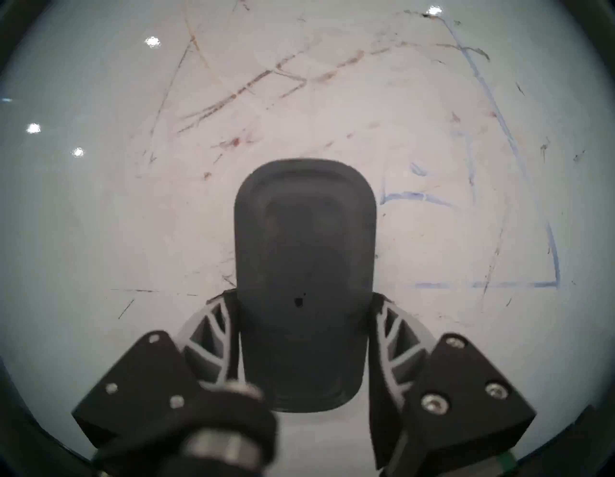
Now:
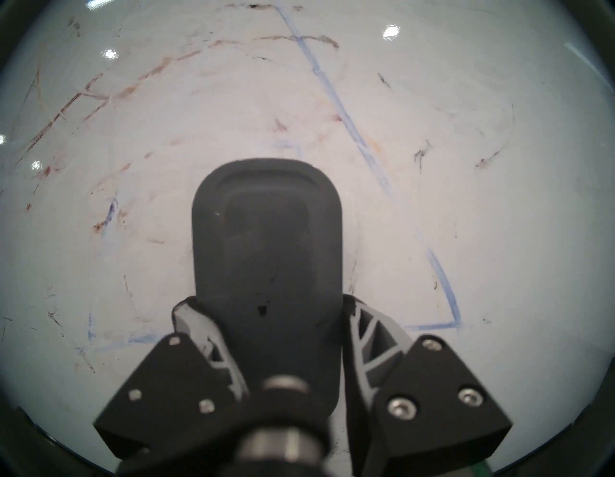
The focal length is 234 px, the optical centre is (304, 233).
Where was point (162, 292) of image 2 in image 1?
hidden
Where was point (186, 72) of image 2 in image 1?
[380, 66]
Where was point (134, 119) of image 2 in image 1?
[336, 103]
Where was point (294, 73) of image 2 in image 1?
[463, 77]
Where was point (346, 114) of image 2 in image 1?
[499, 112]
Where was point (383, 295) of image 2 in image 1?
[516, 257]
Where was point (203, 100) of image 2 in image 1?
[396, 92]
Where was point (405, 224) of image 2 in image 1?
[534, 201]
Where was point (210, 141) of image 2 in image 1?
[402, 126]
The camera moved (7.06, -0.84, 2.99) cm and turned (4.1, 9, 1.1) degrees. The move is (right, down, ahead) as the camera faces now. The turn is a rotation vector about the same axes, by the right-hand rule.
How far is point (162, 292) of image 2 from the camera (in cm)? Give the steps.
Match in image 1: hidden, so can't triangulate
Depth ~ 10.0 cm
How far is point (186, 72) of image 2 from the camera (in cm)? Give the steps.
Match in image 1: (380, 66)
Lens distortion: too large to triangulate
Depth ~ 9.1 cm
